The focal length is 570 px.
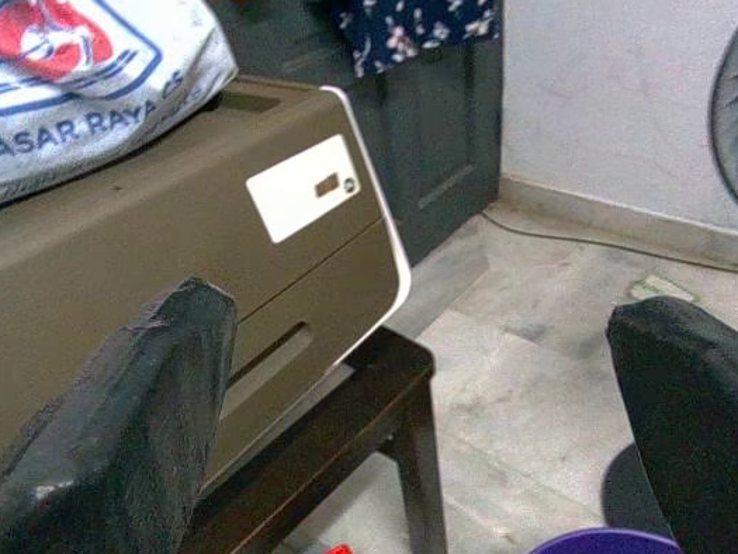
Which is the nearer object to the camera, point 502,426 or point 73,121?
point 73,121

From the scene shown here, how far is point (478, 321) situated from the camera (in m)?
1.24

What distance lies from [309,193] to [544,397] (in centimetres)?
78.2

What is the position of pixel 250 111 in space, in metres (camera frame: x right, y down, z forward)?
(-0.102, -0.142, 0.500)

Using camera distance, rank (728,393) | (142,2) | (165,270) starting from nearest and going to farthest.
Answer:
(728,393), (165,270), (142,2)

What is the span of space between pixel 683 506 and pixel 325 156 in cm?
39.5

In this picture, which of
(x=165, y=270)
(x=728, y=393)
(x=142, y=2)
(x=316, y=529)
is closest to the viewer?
(x=728, y=393)

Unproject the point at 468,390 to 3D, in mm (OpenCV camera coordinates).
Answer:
(192, 218, 1098)

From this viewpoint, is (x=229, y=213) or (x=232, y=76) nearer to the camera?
(x=229, y=213)

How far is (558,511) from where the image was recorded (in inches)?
35.11

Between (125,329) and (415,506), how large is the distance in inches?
29.57

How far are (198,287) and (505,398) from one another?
3.424 feet

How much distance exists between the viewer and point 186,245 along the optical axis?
0.37 metres

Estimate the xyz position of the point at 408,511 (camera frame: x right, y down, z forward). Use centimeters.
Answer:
(5.4, 32.2, 78.2)

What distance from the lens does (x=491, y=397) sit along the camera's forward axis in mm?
1079

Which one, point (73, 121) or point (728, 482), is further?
point (73, 121)

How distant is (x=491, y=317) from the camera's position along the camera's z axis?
124.7 cm

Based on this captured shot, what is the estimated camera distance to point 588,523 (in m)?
0.87

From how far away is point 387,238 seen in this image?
0.50 m

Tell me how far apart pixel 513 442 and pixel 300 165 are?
74.3cm

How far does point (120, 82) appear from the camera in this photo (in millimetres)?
411

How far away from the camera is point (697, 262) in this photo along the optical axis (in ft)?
4.30

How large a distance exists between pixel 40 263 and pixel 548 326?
1.05 metres
